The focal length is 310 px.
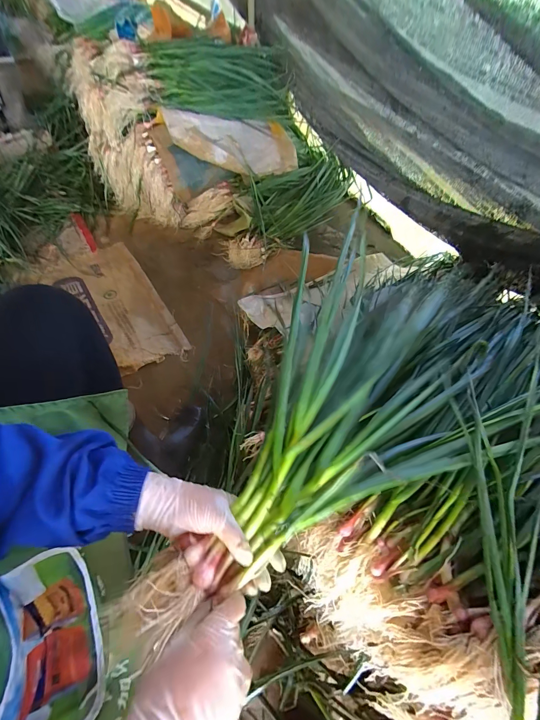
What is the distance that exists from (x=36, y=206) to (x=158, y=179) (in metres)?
0.485

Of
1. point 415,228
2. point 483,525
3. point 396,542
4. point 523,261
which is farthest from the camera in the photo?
point 415,228

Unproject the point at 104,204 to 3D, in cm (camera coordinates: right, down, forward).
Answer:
(-63.4, -59.8, 117.4)

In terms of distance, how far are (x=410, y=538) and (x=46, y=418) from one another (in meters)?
0.461

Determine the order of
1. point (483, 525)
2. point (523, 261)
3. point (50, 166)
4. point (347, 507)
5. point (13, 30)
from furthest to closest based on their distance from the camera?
point (13, 30) → point (50, 166) → point (523, 261) → point (347, 507) → point (483, 525)

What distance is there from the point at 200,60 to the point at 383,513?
120.3 centimetres

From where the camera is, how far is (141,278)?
1.010 m

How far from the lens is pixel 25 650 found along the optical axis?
0.953ft

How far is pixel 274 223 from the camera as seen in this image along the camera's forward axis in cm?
107.2

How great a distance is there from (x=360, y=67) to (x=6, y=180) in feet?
4.052

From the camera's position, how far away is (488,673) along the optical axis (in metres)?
0.267

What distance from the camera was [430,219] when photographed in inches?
31.40

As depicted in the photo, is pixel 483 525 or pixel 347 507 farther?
pixel 347 507

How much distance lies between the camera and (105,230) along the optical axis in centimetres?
111.2

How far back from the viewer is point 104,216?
1144mm

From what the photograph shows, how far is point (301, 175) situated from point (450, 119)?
49.7 centimetres

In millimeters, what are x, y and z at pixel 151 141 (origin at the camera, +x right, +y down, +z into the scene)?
(-372, -688, 961)

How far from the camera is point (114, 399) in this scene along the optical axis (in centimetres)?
47.9

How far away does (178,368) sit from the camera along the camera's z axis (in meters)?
0.842

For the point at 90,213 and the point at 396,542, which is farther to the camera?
the point at 90,213

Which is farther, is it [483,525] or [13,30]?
[13,30]

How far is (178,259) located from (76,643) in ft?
3.340

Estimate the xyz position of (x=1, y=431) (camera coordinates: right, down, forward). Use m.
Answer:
(-0.259, 0.069, 0.295)
